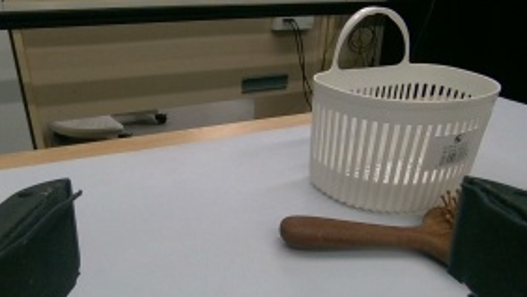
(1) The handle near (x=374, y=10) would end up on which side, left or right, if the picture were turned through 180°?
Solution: left
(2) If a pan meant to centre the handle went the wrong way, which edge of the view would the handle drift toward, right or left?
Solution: right
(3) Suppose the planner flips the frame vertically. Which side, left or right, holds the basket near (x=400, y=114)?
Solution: right
